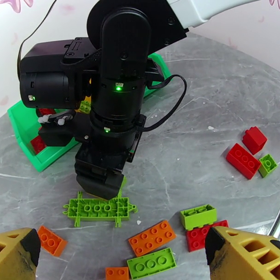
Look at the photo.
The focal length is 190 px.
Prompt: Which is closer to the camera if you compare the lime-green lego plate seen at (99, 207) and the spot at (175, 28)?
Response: The spot at (175, 28).

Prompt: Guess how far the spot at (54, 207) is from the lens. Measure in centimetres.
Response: About 30.2 centimetres.

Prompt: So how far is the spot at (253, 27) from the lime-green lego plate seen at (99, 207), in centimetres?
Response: About 76.9 centimetres.

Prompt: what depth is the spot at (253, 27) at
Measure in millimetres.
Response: About 521 millimetres.

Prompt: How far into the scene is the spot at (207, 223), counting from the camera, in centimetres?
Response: About 24.3 centimetres.

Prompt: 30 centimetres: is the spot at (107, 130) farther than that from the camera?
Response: No.

